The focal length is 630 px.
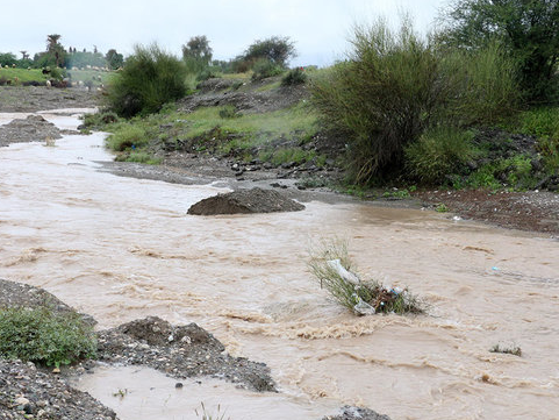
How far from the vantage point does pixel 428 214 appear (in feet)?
47.3

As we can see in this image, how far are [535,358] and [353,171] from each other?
11.5m

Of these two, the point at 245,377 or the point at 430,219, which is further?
the point at 430,219

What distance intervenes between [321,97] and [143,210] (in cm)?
622

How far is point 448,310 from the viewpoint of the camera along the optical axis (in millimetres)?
8105

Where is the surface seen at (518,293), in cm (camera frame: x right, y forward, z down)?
(335, 880, 117)

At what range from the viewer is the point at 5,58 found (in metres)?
76.6

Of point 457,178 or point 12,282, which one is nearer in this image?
point 12,282

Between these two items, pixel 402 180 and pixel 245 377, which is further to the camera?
pixel 402 180

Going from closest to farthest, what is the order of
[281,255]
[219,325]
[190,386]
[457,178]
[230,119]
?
[190,386] < [219,325] < [281,255] < [457,178] < [230,119]

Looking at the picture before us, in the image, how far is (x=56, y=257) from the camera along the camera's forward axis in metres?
10.2

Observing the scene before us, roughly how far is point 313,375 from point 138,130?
24188mm

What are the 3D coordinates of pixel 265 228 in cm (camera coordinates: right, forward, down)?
(-29, 1301, 38)

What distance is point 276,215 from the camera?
1415cm

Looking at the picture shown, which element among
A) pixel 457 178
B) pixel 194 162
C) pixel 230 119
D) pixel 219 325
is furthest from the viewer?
pixel 230 119

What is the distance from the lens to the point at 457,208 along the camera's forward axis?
1470cm

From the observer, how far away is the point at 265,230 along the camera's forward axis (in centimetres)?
1281

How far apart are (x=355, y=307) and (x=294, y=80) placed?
24716 mm

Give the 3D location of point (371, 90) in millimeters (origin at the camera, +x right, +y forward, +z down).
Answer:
(2492, 17031, -3249)

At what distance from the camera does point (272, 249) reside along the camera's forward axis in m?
11.4

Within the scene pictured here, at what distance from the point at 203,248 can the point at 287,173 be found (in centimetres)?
899

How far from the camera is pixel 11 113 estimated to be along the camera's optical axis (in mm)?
44787

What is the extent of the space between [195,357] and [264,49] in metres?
45.6
